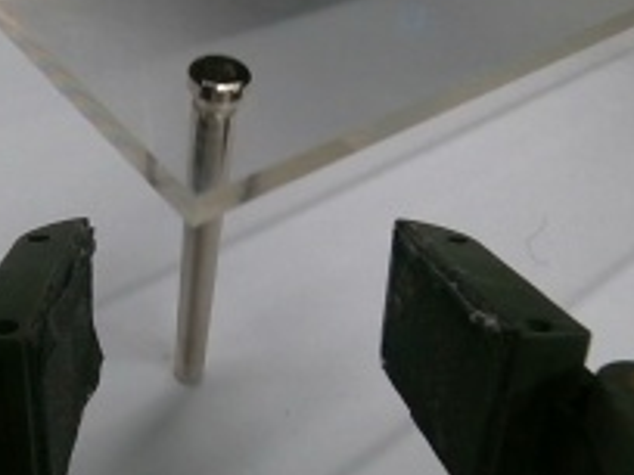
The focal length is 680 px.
* **point (x=445, y=321) vs point (x=200, y=423) closest:** point (x=445, y=321)
* **lens-to-point (x=362, y=361) distance:** 15cm
* **depth to point (x=368, y=423):** 14cm
* **depth reading for point (x=595, y=454):** 7cm
* **point (x=445, y=321) ↔ point (x=495, y=153) distance:** 13cm
* **d_depth(point (x=495, y=153), point (x=498, y=417)):** 13cm
* **direct distance point (x=498, y=417)–point (x=200, y=423):** 7cm
